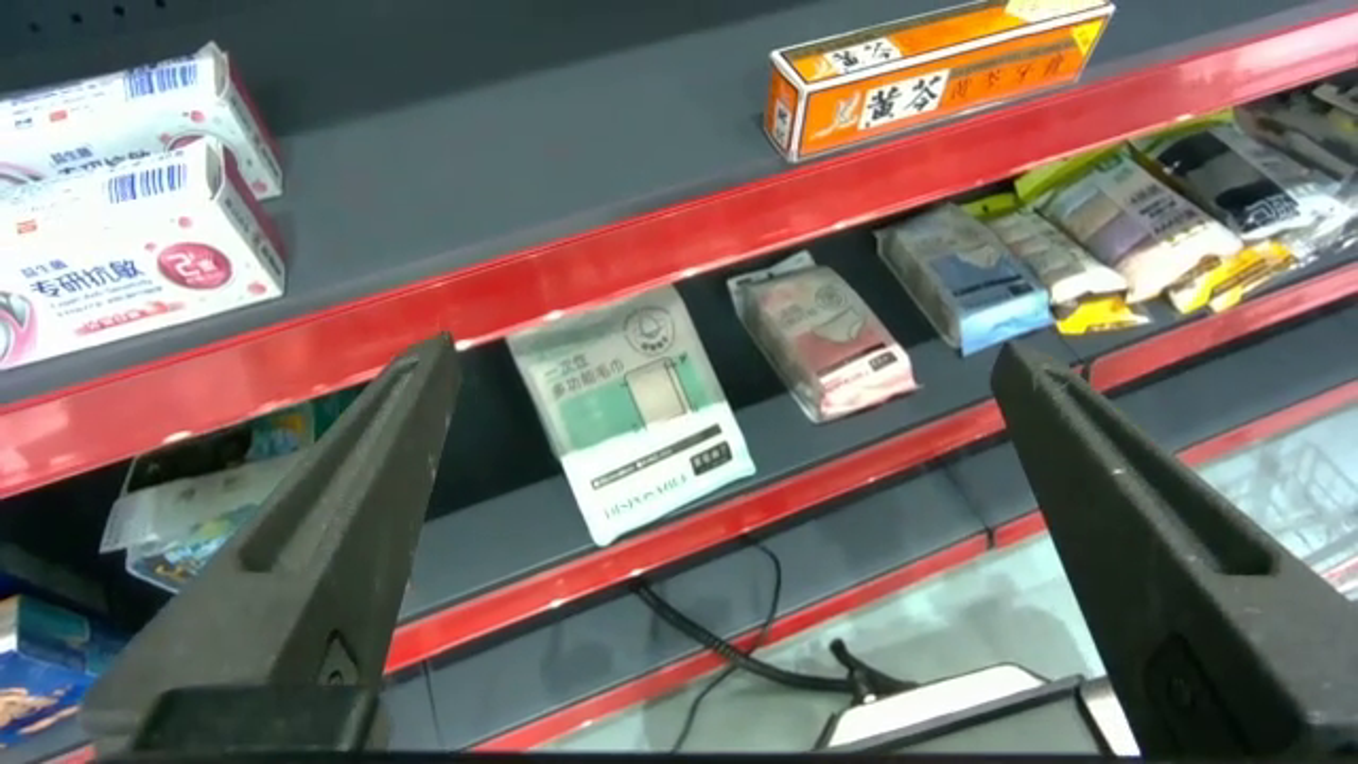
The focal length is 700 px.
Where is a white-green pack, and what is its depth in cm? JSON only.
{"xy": [633, 412], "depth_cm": 66.2}
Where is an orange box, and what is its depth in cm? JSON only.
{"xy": [871, 83], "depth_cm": 34.5}
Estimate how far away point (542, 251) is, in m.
0.344
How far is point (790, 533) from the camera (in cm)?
106.2
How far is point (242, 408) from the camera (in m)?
0.337
